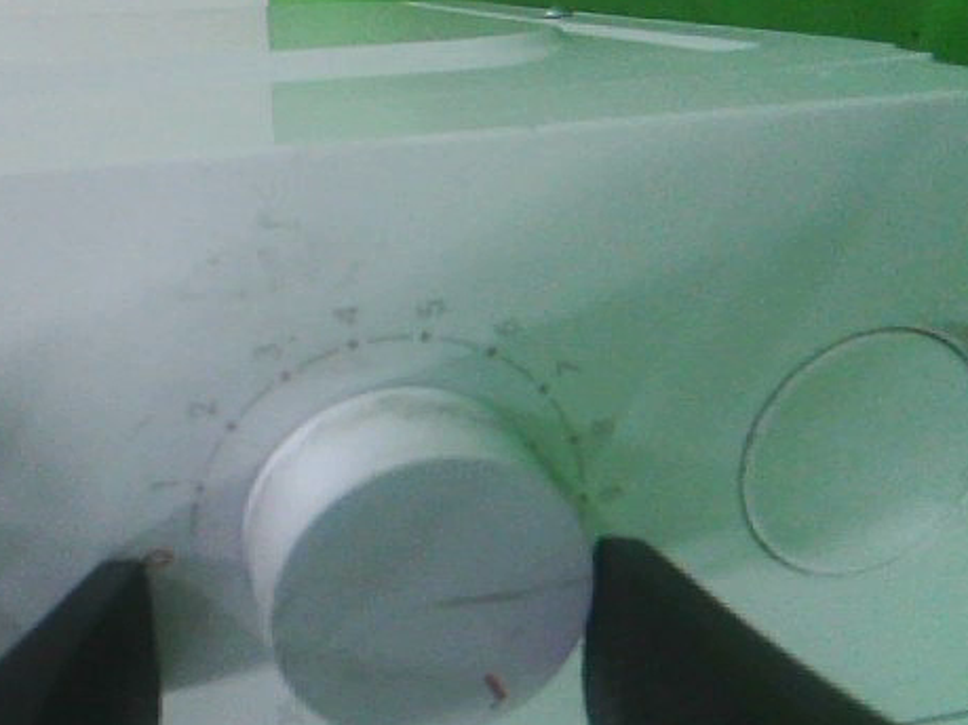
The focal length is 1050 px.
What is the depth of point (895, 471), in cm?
13.4
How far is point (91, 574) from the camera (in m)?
0.11
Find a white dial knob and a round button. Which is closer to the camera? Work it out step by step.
White dial knob: pixel (416, 563), depth ≈ 11.0 cm
Round button: pixel (863, 445), depth ≈ 13.2 cm
Compare the depths: 11.0 < 13.2
Closer: white dial knob
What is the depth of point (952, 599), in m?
0.14
